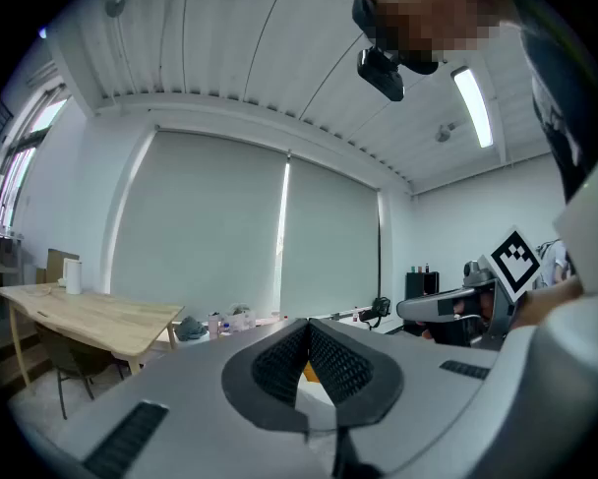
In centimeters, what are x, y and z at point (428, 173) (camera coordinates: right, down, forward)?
(242.5, -128.5, 209.6)

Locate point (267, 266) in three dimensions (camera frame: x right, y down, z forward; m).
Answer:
(-0.354, 0.292, 1.597)

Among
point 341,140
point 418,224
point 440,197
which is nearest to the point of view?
point 341,140

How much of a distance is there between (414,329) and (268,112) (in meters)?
3.78

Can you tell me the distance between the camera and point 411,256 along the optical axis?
2.29 meters

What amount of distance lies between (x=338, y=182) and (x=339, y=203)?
339 mm

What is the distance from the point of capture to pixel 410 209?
2.51 metres

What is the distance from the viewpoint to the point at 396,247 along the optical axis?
213.8 centimetres

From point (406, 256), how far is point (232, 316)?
275.6 cm

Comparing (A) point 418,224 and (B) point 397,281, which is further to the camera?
(A) point 418,224

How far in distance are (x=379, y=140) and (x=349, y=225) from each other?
136.8 centimetres

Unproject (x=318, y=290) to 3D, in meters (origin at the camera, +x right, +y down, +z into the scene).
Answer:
(0.234, 0.632, 1.743)

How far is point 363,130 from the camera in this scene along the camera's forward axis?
166.2cm

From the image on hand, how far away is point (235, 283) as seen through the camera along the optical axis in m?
1.44

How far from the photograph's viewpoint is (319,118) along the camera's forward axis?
1607mm

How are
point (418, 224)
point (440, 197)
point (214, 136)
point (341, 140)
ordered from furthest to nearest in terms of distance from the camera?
point (418, 224), point (440, 197), point (341, 140), point (214, 136)

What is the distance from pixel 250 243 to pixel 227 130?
140.9cm

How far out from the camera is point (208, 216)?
1.40m

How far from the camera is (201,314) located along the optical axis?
1.24 metres

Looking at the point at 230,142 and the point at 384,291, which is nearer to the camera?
the point at 230,142

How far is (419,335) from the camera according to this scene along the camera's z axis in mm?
1636

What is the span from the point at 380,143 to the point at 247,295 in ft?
8.90
